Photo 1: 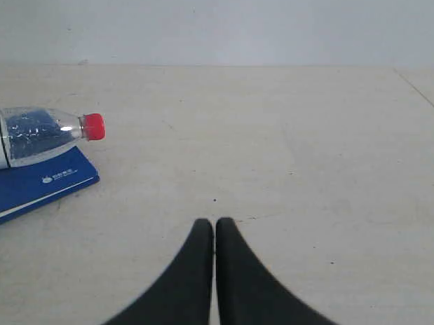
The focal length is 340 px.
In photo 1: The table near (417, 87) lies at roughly 61 cm from the camera.
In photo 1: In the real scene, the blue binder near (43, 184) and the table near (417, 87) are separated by 61 cm, point to point.
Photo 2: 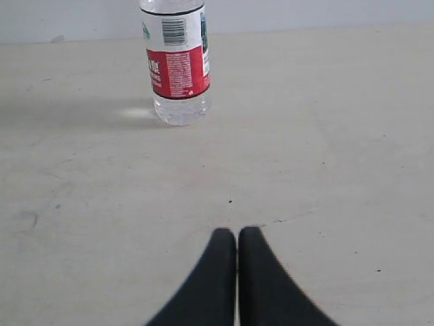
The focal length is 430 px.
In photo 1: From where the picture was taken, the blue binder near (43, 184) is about 37 cm away.
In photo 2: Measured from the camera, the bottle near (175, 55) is 44 cm away.
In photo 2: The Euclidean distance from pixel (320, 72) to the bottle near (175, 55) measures 21 cm.
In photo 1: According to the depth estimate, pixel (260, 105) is 55 cm from the camera.
